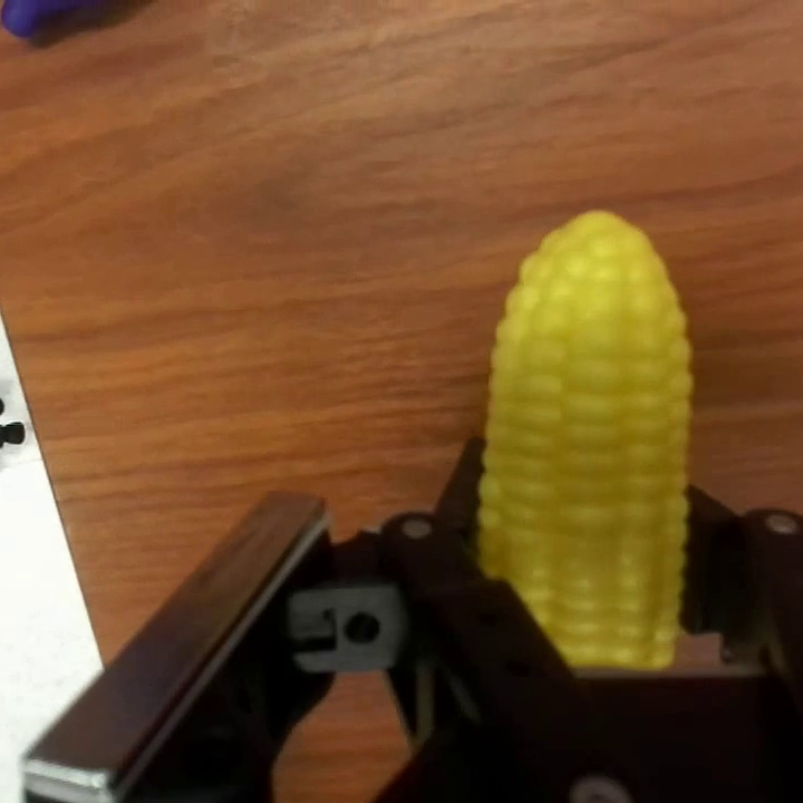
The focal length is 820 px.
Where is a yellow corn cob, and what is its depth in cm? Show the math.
Pixel: (589, 397)
Edge pixels: (486, 434), (686, 443)
Size in pixels = √((686 - 486)² + (443 - 434)²) = 200 px
Physical size ≈ 3.3 cm
Depth = focal length × physical size / size in pixels = 820 × 3.3 / 200 = 13.5 cm
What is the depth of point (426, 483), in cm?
18.2
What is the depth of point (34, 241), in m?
0.19
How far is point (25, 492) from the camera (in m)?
1.07
